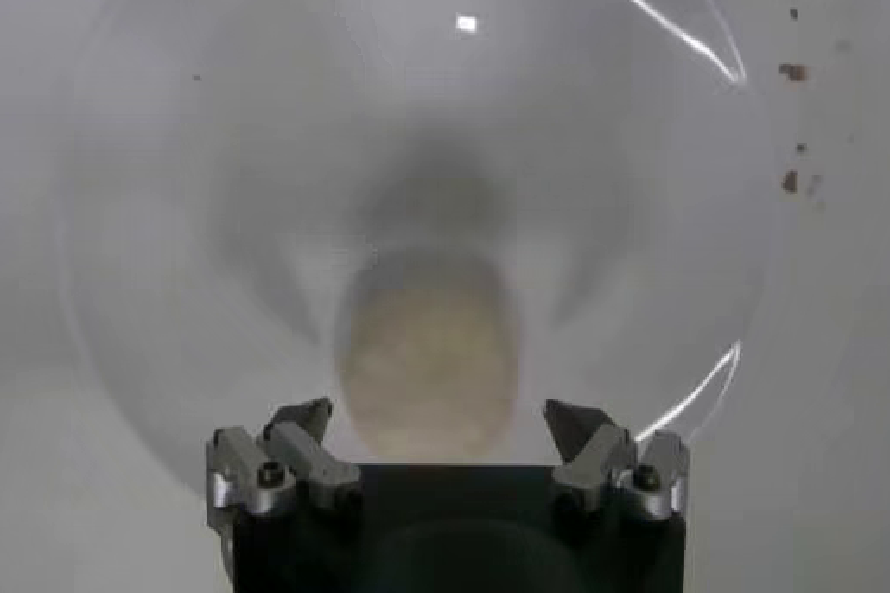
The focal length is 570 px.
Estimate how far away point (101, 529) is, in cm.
25.6
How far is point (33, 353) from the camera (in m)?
0.252
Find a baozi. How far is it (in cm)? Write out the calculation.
Pixel: (427, 358)
Opposite edges: (339, 354), (517, 354)
Size in pixels = 517 - 339 = 178 px
Real size ≈ 8.3 cm
Depth = focal length · real size / size in pixels = 570 · 8.3 / 178 = 26.6 cm
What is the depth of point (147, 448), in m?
0.258
